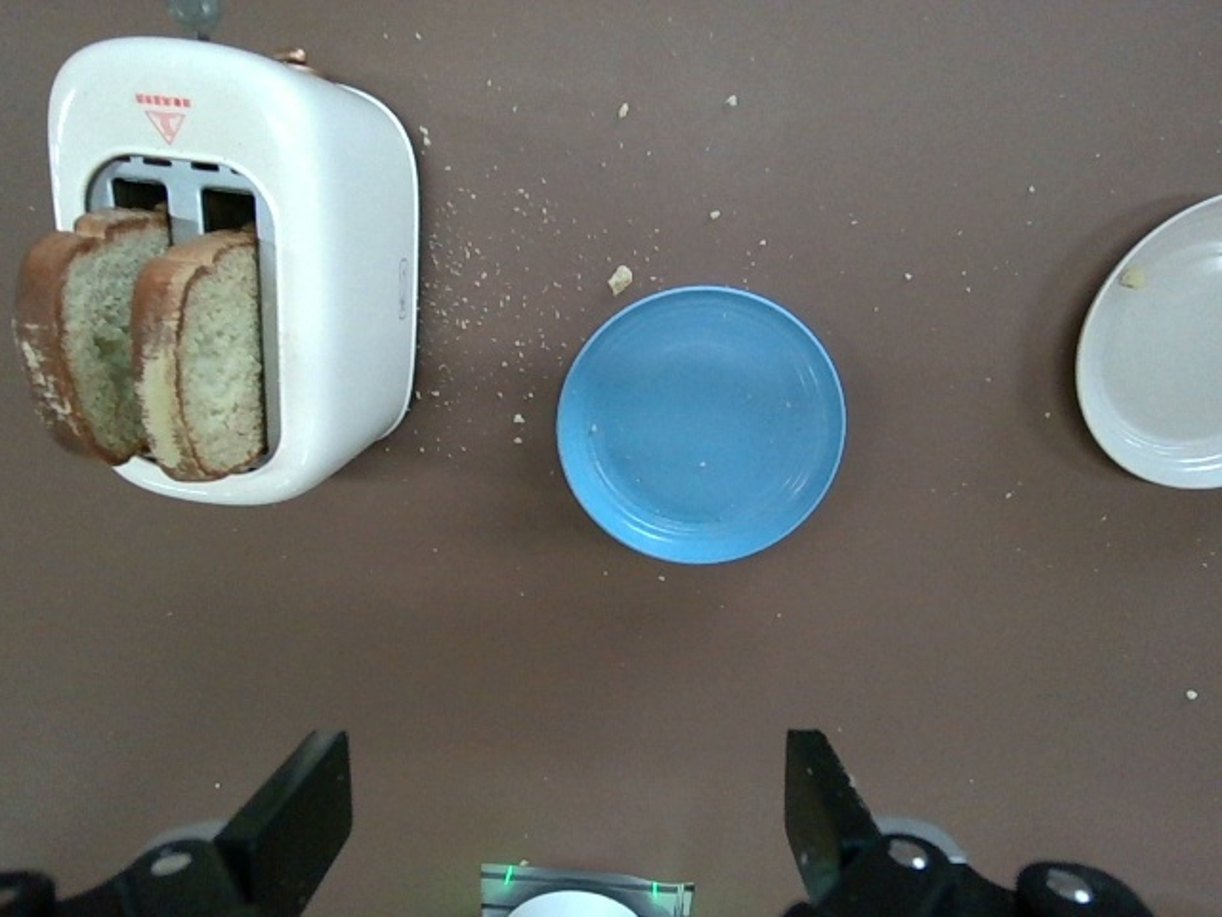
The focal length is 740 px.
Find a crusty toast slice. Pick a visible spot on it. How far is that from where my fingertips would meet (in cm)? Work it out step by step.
Where the fingertips would meet: at (571, 746), depth ≈ 16.4 cm
Crusty toast slice: at (79, 276), depth ≈ 29.6 cm
Forward = object depth - fingertip depth = 29.6 - 16.4 = 13.2 cm
Right of the fingertips ≈ -20.7 cm
Down from the fingertips ≈ -13.9 cm
Straight-line distance = √(forward² + right² + down²) = √(13.2² + (-20.7)² + (-13.9)²) = 28.2 cm
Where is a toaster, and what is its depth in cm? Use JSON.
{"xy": [231, 138], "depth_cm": 32.7}
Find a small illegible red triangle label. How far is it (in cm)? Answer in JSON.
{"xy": [167, 123], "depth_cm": 32.5}
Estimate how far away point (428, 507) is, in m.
0.556
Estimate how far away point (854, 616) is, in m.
0.574
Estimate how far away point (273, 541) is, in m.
0.568
